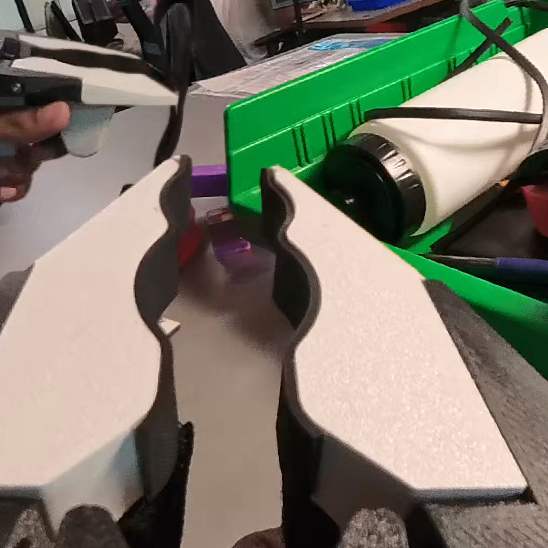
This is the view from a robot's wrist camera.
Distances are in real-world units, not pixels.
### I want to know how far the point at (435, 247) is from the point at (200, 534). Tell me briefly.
Looks like 7.5 in.

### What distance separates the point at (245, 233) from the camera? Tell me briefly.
The depth is 12.8 in.

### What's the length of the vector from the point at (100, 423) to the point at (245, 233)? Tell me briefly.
I get 10.2 in.

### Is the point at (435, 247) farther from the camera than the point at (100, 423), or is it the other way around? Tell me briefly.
The point at (435, 247) sits farther back.

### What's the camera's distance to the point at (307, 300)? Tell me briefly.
3.8 in from the camera.

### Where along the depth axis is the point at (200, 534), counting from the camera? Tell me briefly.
It's roughly 8.2 in from the lens.

